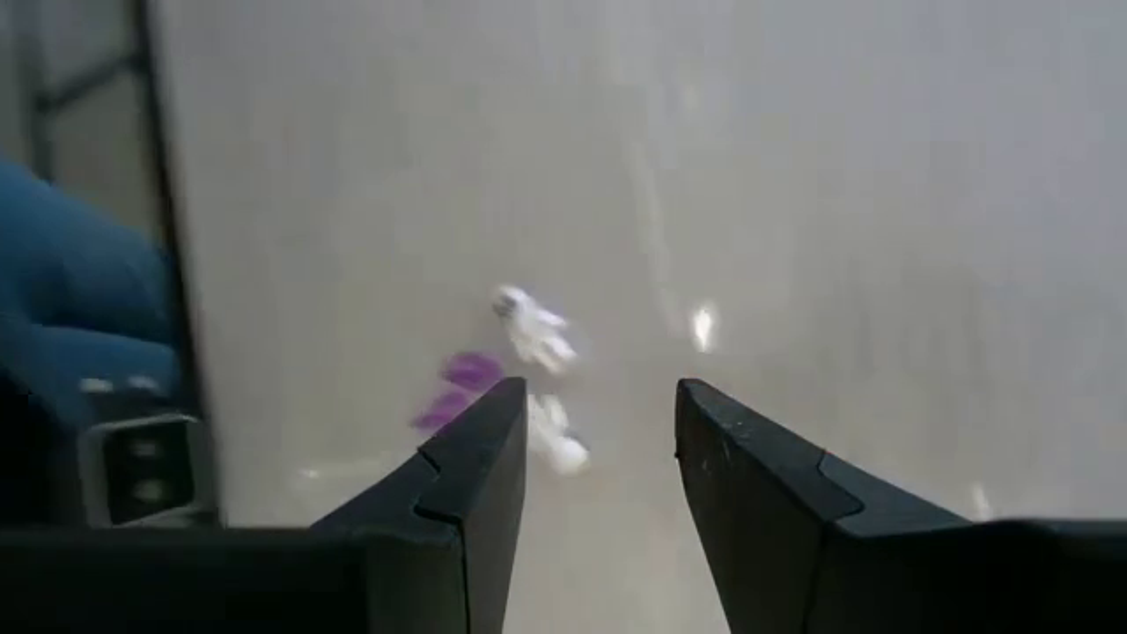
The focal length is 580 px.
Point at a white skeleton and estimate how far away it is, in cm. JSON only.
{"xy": [534, 324], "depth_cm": 20.2}
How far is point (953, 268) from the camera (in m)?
0.161
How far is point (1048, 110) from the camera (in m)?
0.154
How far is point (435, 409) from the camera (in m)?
0.224
